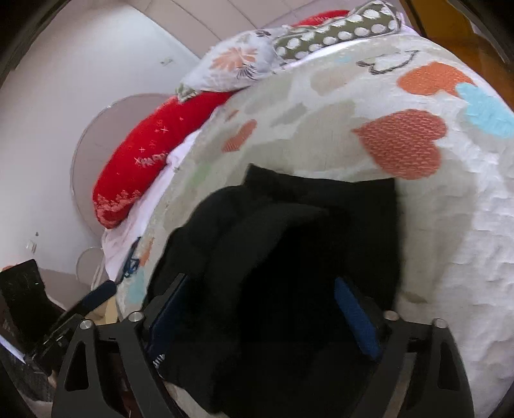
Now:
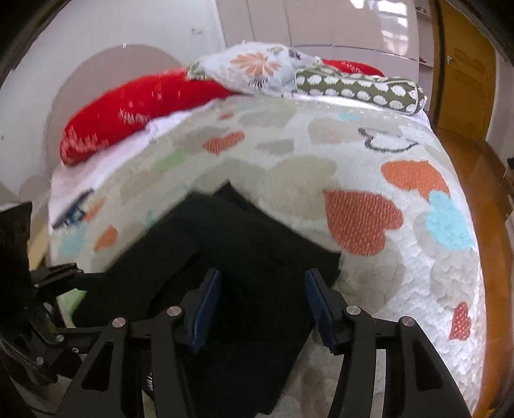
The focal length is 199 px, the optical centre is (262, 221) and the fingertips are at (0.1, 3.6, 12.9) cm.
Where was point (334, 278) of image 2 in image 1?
[401, 215]
